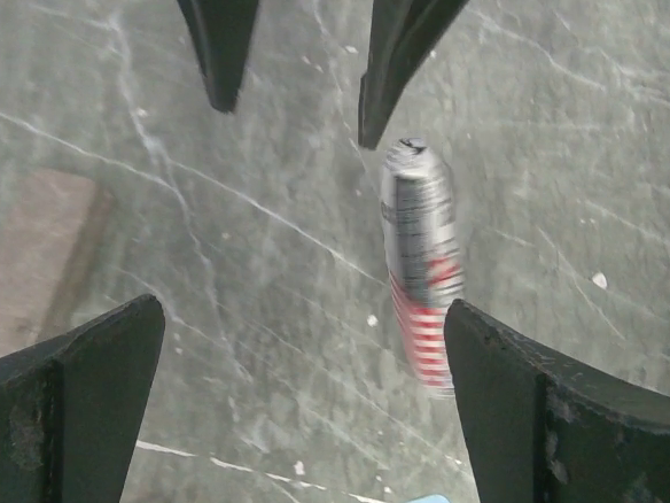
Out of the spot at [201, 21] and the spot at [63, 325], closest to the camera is the spot at [201, 21].
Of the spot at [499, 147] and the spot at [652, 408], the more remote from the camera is the spot at [499, 147].
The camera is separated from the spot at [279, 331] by 36.4 cm.
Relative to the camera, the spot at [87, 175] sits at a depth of 41.6 cm.
